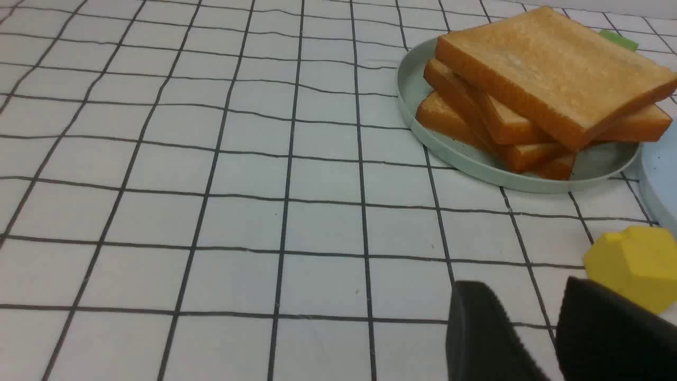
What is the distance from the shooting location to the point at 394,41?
0.440 meters

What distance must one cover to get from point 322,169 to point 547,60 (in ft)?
0.526

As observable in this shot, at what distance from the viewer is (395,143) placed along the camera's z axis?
1.095 ft

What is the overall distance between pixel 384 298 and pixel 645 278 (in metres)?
0.124

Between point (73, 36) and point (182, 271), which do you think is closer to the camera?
point (182, 271)

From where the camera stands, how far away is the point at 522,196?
310mm

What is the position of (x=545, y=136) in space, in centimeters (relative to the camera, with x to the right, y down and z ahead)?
(12.4, -3.6, 29.2)

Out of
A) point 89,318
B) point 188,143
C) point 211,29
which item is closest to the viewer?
point 89,318

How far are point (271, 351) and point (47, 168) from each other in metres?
0.173

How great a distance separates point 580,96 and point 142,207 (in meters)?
0.260

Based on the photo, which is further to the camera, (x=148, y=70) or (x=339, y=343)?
(x=148, y=70)

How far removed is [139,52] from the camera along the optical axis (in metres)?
0.372

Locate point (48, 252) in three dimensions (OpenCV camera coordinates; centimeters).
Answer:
(-14.6, 2.8, 23.9)

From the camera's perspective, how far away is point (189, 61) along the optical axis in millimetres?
374

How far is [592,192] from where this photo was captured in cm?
32.1

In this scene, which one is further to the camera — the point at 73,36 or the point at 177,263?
the point at 73,36

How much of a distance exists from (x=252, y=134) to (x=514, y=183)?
0.570 ft

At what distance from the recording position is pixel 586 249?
0.286m

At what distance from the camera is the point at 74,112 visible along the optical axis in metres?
0.314

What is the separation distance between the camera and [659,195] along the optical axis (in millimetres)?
311

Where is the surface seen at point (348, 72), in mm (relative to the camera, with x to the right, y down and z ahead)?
(6, -102, 392)

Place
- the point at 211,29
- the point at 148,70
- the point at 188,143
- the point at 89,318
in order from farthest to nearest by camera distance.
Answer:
1. the point at 211,29
2. the point at 148,70
3. the point at 188,143
4. the point at 89,318

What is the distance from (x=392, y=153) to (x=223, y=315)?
0.524 ft
